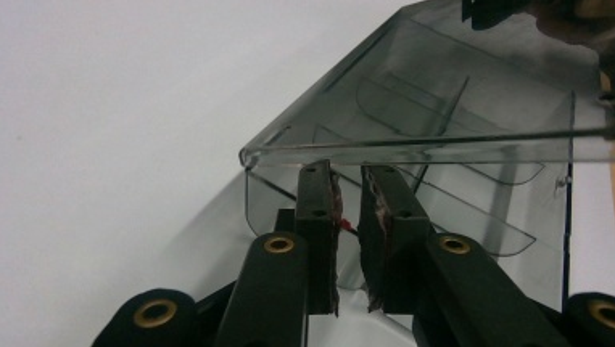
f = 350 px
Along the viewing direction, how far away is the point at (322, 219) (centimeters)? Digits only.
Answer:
7.7
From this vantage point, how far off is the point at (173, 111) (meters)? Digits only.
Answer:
0.214
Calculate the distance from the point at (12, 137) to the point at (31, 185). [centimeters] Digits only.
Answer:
3.7
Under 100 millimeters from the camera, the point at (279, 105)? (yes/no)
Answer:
No
